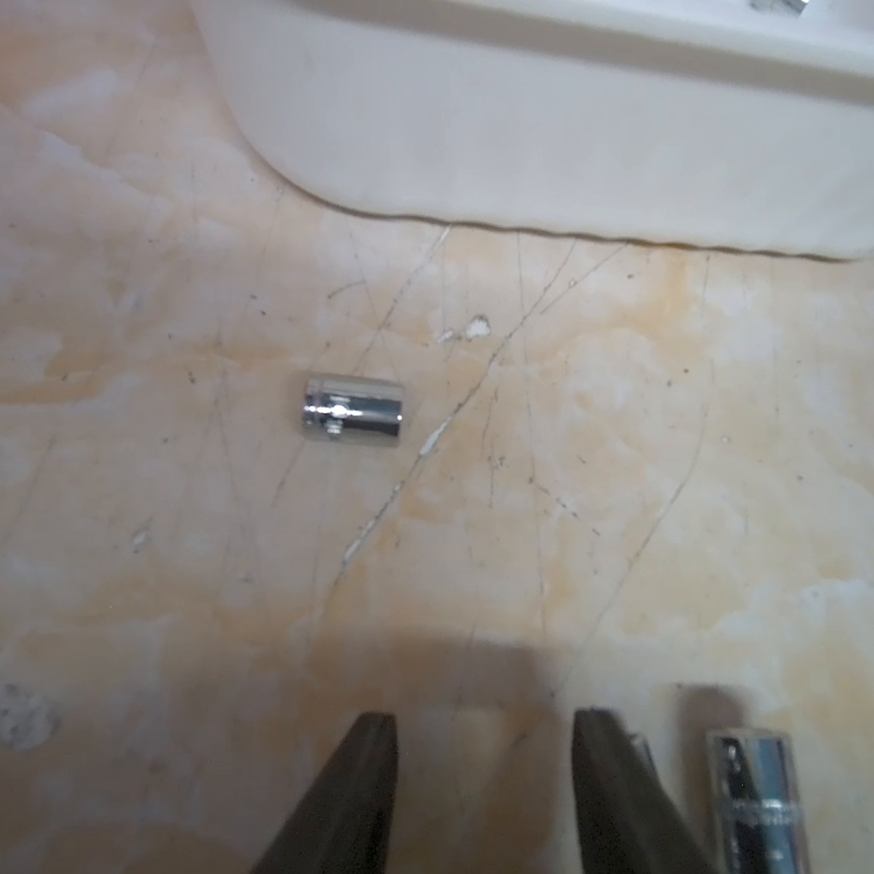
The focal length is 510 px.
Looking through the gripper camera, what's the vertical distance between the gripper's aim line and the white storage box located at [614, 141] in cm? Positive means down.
-9.3
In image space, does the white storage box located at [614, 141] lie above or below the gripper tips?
Above
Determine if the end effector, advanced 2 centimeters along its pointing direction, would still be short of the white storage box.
Yes
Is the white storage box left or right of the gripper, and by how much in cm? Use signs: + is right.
+2.8
